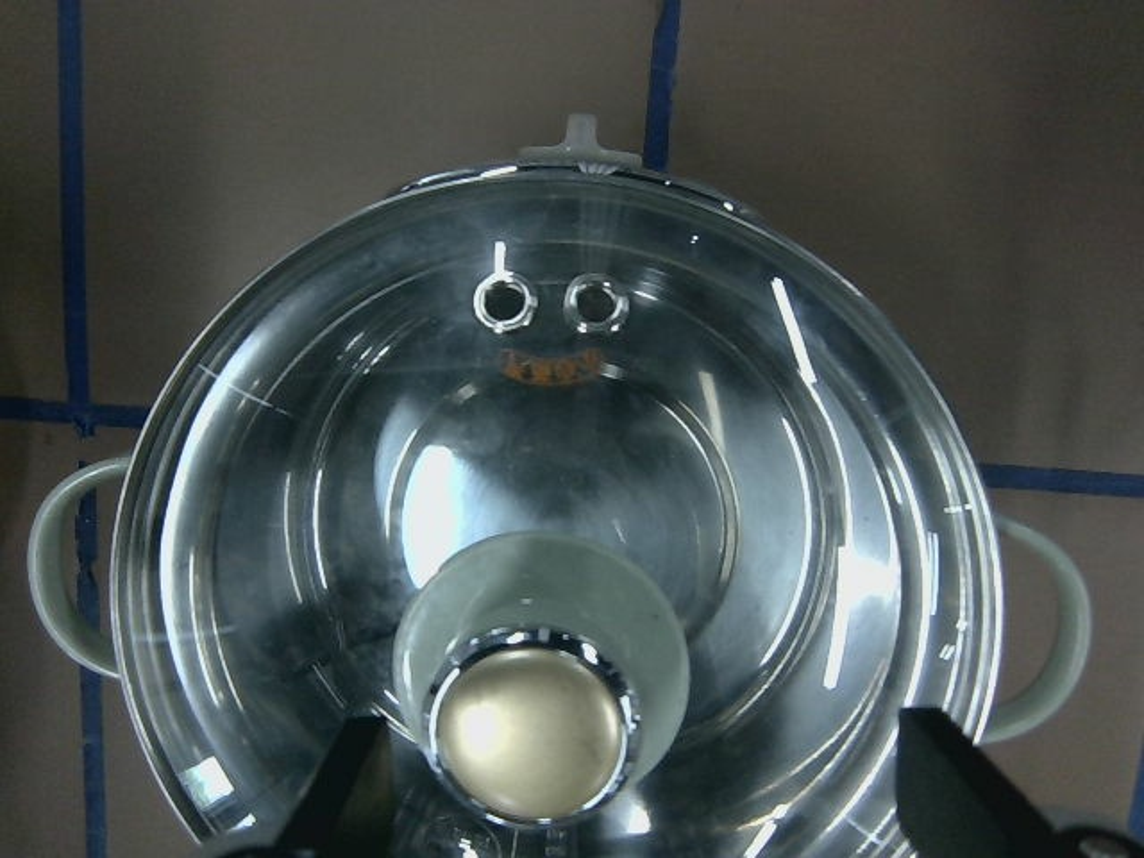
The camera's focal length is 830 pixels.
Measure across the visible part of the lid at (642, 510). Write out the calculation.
Real span ≈ 23.5 cm
Opposite edges: (122, 506), (987, 514)
Span in the image = √((987 - 122)² + (514 - 506)²) = 865 px
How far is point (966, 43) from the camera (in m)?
0.326
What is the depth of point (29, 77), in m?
0.337
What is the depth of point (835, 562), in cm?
26.8
